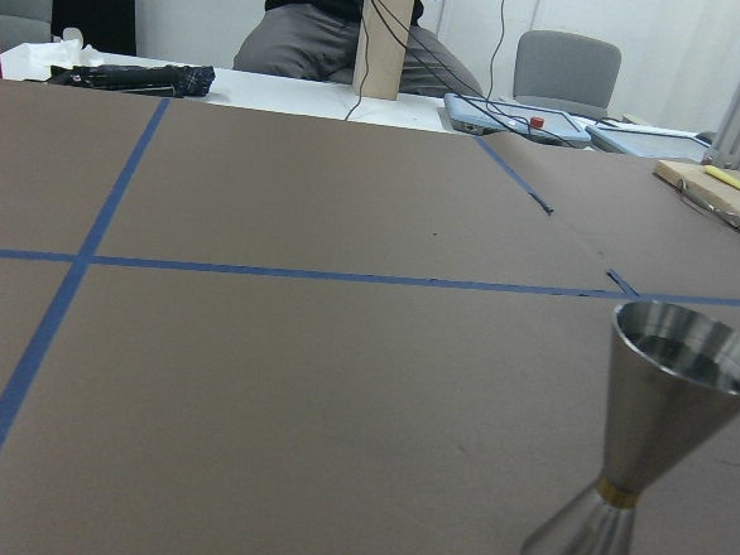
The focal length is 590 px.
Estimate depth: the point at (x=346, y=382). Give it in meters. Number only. 0.320
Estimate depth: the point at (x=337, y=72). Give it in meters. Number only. 1.613
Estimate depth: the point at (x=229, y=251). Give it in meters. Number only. 0.421
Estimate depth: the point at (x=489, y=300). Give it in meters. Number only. 0.424
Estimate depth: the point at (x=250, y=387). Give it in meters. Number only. 0.304
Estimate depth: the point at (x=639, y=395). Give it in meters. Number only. 0.176
